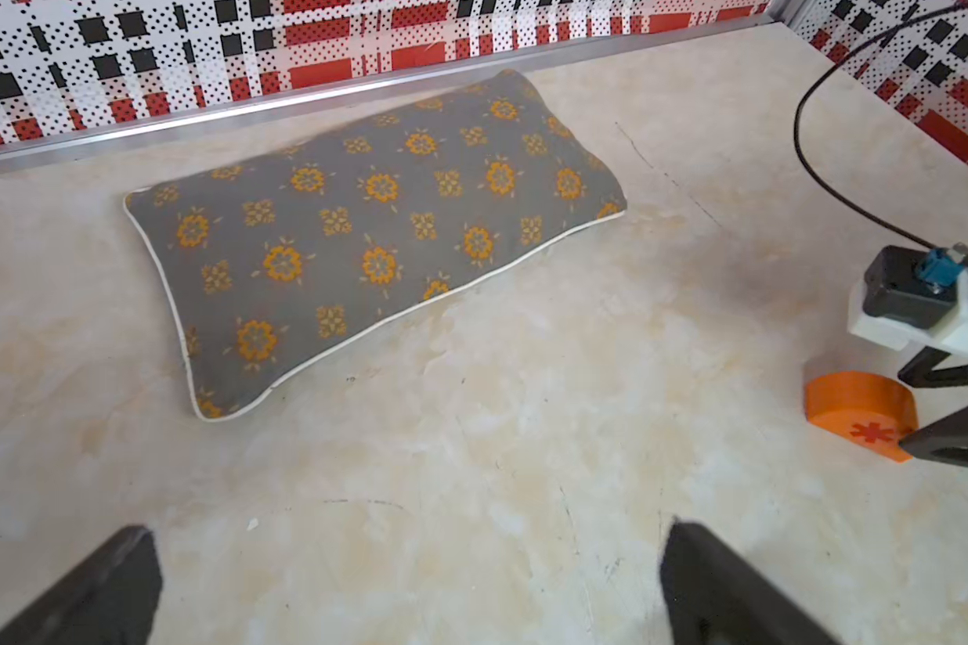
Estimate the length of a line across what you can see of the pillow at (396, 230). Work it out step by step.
Real size ≈ 34.8 cm
Edge pixels: (171, 308), (599, 160)
Size in pixels = sqrt((599 - 171)^2 + (308 - 160)^2) = 453 px
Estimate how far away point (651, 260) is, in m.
0.45
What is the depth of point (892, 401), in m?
0.35
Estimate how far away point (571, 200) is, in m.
0.42
